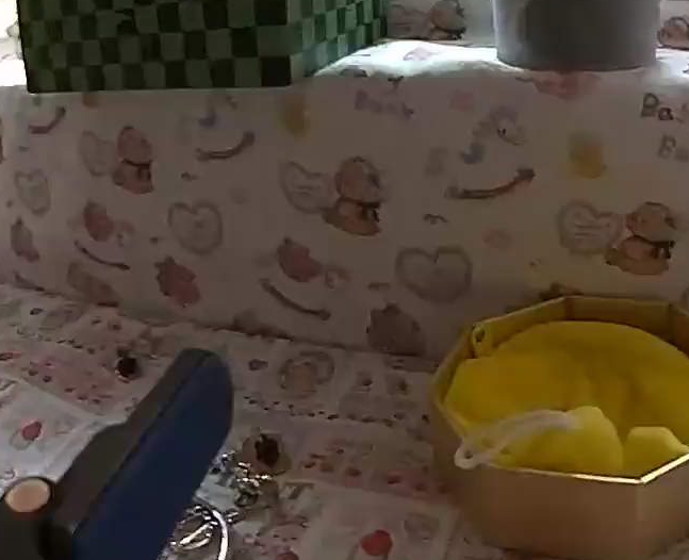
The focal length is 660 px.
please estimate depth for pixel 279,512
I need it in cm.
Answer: About 23.8 cm.
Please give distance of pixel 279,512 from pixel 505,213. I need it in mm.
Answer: About 157 mm.
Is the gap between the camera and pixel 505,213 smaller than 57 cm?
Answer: Yes.
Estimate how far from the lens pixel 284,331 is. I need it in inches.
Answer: About 14.0 in.
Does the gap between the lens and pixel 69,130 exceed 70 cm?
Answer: No.
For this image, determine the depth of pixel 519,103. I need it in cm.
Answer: About 25.0 cm.
